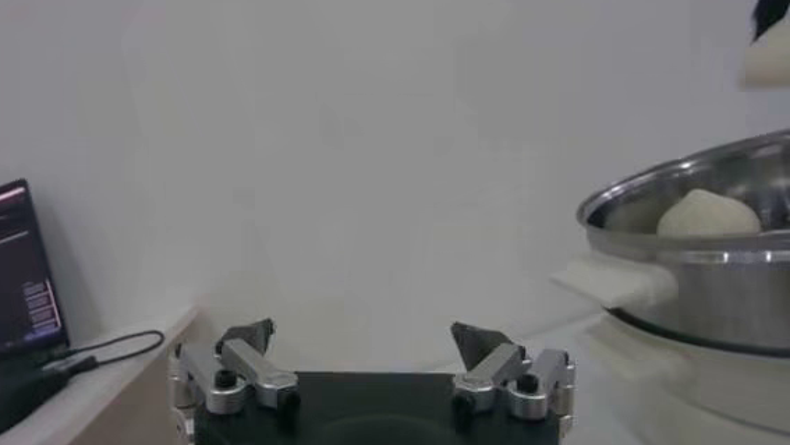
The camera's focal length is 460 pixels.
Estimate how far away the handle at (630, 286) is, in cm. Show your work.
Physical span ≈ 8.1 cm
Opposite edges: (561, 271), (675, 296)
Apparent span = √((675 − 561)² + (296 − 271)²) = 117 px
Distance from the camera = focal length × physical span ÷ apparent span = 460 × 8.1 ÷ 117 = 31.8 cm
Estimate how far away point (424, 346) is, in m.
0.685
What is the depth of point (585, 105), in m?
0.628
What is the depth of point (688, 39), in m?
0.602
